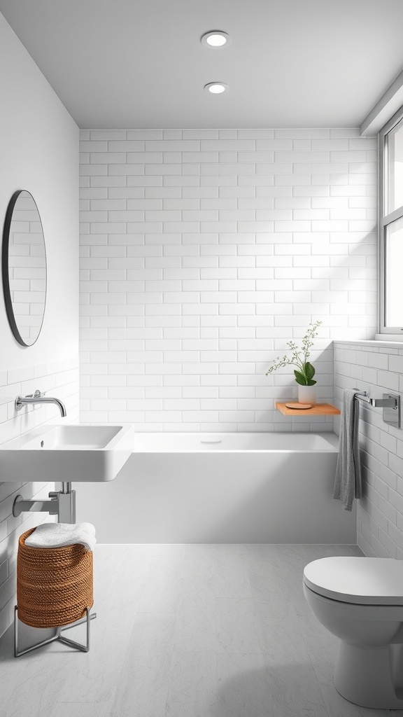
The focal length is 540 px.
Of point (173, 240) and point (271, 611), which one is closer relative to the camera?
point (271, 611)

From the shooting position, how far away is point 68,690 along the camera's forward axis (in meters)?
2.24

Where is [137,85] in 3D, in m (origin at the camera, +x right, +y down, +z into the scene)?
(-0.42, -1.77, 3.54)

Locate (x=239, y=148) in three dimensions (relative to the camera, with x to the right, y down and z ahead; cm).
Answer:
(30, -165, 429)

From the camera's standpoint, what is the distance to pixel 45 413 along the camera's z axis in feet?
11.0

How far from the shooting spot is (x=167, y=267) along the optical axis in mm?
4320

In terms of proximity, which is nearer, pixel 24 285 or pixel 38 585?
pixel 38 585

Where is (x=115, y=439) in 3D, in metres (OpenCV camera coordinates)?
(-0.46, 0.43, 2.87)

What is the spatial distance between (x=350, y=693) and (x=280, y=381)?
8.13 feet

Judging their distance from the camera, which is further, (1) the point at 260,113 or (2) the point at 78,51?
(1) the point at 260,113

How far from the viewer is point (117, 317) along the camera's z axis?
435 centimetres

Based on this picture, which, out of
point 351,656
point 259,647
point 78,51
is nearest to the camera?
point 351,656

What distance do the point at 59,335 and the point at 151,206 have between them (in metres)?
1.31

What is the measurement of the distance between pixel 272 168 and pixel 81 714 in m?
3.76

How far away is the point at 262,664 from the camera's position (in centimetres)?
241

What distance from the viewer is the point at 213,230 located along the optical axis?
170 inches

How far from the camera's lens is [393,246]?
409 cm

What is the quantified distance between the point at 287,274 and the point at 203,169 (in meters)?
1.06

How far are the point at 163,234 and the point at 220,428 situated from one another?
1.61 m

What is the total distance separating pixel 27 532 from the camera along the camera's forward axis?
8.71 feet

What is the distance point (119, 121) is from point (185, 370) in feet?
6.47

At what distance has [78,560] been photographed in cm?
250

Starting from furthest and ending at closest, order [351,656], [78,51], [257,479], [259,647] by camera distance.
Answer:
[257,479]
[78,51]
[259,647]
[351,656]
